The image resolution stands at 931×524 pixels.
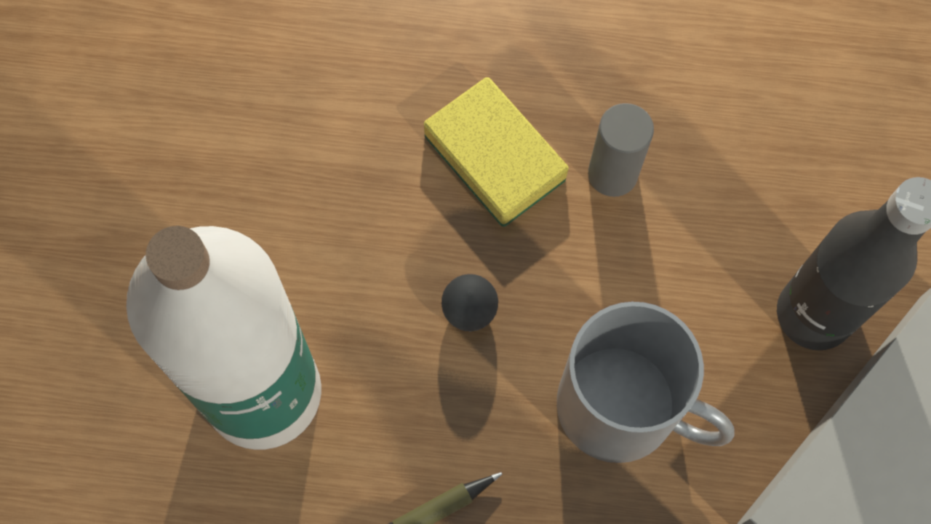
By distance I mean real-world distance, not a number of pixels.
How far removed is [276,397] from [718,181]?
402 mm

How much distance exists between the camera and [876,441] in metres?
0.88

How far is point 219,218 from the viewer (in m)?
0.99

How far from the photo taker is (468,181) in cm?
98.6

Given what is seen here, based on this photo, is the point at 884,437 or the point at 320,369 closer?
the point at 884,437

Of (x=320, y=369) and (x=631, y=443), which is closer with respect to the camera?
(x=631, y=443)

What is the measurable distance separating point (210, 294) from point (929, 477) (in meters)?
0.51

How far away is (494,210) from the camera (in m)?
0.97

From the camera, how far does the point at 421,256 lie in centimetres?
98.0

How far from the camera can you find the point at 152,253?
650mm

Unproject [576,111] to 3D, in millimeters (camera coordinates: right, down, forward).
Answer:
(89, -121, 1021)

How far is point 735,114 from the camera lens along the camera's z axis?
1.02m

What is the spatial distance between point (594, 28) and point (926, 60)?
27.3cm

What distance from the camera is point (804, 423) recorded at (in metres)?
0.94

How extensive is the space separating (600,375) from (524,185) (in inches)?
6.16

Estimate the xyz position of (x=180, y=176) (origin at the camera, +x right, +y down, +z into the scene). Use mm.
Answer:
(-225, -67, 1000)

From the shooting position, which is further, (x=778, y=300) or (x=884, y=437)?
(x=778, y=300)
